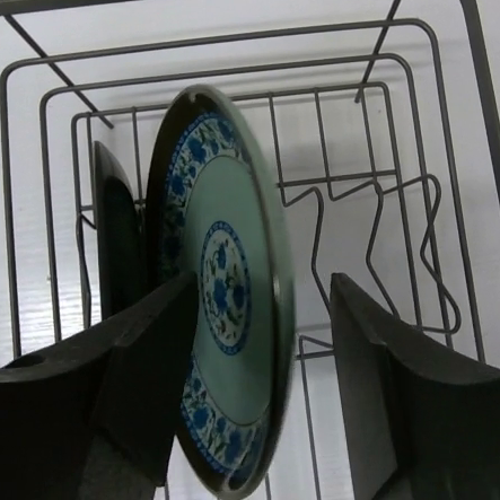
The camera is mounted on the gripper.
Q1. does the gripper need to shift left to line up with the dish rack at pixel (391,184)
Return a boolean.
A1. False

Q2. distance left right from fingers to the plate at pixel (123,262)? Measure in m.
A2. The lateral shift required before the jaws line up with the plate at pixel (123,262) is 0.058 meters to the left.

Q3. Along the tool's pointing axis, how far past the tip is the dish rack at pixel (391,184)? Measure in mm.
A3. Moving straight along its axis, the tool tip reaches the level of the dish rack at pixel (391,184) after 139 millimeters.

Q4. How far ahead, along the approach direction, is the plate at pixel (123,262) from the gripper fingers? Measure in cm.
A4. For the fingertips to be even with the plate at pixel (123,262), the arm must advance 2.4 centimeters.

